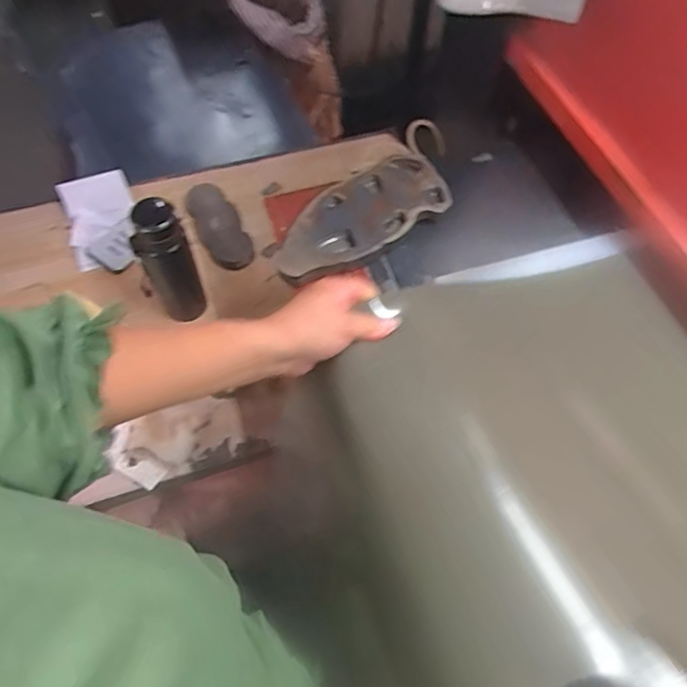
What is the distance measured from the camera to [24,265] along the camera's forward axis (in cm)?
101.0

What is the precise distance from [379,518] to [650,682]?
0.242m

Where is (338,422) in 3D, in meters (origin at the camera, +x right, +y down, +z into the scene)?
(-0.004, 0.071, 0.490)

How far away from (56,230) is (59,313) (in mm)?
730

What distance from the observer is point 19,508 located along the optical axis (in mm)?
276

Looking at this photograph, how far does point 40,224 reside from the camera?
3.403 ft

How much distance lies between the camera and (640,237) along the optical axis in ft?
2.036

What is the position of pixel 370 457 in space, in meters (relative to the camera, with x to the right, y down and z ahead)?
(0.024, 0.103, 0.494)

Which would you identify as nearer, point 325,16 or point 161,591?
point 161,591

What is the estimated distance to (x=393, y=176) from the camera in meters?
0.689

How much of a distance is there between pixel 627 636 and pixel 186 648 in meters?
0.250

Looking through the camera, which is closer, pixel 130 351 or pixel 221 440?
pixel 130 351

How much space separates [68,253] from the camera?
1021 millimetres

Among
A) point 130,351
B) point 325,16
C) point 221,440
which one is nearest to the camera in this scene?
point 130,351

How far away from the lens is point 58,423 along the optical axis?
0.387 meters

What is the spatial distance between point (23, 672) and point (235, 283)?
2.670 ft

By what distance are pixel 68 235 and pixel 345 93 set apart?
0.805 meters

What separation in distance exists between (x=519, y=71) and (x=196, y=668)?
2.490 feet

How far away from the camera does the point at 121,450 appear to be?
0.802 meters

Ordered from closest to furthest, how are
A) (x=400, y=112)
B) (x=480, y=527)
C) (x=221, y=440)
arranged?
(x=480, y=527)
(x=221, y=440)
(x=400, y=112)

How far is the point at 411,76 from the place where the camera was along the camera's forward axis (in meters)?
1.327

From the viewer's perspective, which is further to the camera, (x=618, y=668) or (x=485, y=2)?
(x=485, y=2)

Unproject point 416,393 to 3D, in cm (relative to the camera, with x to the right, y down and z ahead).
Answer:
(6.5, 4.5, 48.4)
